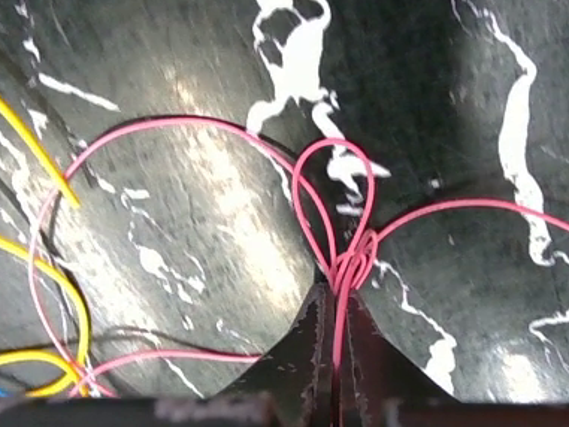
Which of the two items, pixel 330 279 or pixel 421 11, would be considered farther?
pixel 330 279

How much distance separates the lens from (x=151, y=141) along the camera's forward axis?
13.5 cm

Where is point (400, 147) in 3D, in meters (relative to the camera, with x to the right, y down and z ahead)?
(0.026, -0.015, 0.129)

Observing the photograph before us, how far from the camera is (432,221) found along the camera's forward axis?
0.137m

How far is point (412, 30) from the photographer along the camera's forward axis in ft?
0.382

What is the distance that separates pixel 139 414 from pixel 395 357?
0.221 feet

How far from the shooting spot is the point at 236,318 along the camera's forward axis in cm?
15.8

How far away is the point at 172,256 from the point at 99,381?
5.3cm

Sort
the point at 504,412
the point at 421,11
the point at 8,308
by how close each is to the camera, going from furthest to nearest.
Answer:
the point at 8,308 → the point at 421,11 → the point at 504,412

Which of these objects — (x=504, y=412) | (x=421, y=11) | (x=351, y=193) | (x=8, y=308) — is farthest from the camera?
(x=8, y=308)

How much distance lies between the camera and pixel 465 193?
133mm

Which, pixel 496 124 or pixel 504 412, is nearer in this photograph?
pixel 504 412

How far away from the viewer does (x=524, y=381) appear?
0.159m

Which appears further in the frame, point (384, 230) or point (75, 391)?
point (75, 391)

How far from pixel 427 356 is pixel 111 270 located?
0.286 ft

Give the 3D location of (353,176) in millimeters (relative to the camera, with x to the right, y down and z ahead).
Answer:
(16, -8, 134)

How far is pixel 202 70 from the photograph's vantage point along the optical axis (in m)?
0.126

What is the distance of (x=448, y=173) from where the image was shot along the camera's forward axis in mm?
131

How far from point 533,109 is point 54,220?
115 mm

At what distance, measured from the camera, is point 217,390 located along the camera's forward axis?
172 mm

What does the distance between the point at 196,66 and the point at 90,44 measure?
22 millimetres

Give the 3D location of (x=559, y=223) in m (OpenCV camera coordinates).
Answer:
(0.065, 0.002, 0.133)
